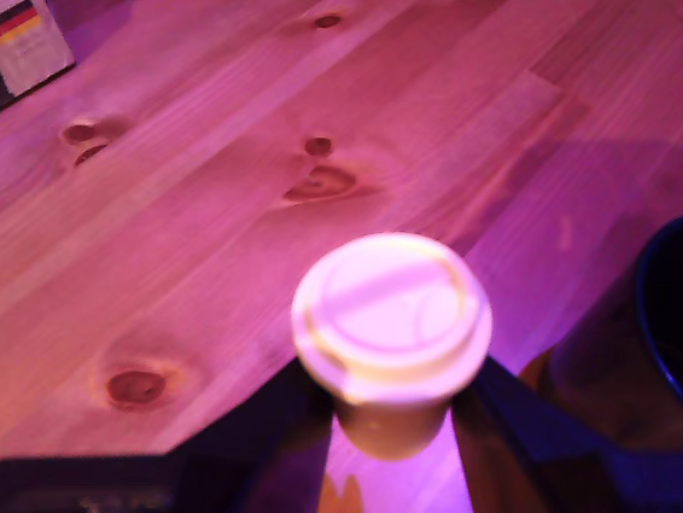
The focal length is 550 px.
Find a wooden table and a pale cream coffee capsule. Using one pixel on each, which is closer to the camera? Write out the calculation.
Wooden table: at (255, 128), depth ≈ 30.8 cm
Pale cream coffee capsule: at (392, 318), depth ≈ 8.6 cm
Depths: 8.6 < 30.8
Answer: pale cream coffee capsule
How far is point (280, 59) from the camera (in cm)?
33.9
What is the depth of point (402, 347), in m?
0.083
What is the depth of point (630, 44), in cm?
36.1
